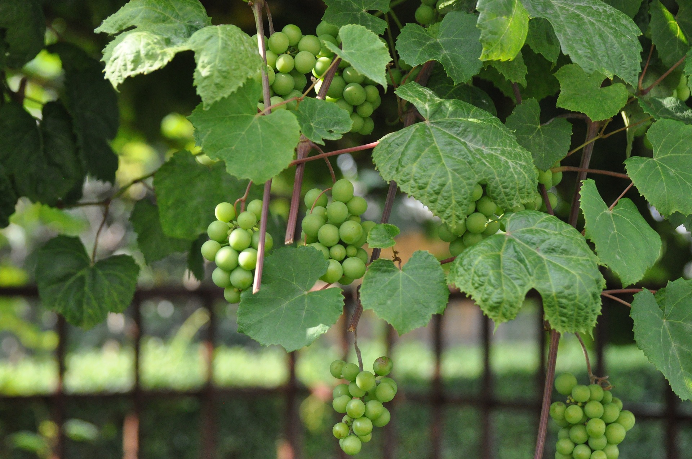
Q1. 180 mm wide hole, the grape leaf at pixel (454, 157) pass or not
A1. Yes.

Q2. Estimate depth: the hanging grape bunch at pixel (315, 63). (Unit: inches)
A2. I'd say 25.0 in.

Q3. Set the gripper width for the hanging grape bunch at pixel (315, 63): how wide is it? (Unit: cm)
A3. 7.3 cm

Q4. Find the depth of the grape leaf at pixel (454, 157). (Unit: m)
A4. 0.579 m from the camera.

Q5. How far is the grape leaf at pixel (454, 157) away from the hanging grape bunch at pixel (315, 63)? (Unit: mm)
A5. roughly 138 mm

